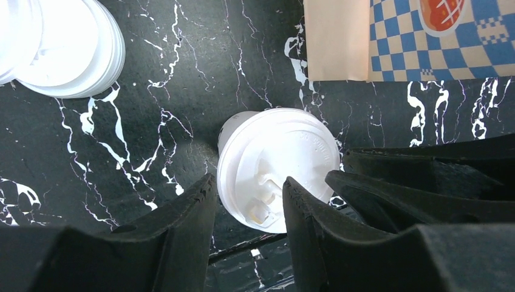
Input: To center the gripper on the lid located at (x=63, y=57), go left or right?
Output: left
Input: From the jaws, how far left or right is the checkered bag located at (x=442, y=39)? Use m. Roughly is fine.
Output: right 0.11 m
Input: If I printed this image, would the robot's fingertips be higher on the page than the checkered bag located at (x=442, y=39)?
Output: no
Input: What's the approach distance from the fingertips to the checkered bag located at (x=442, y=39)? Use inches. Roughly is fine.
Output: approximately 2 in
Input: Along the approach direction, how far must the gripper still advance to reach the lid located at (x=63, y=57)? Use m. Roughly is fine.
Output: approximately 0.10 m
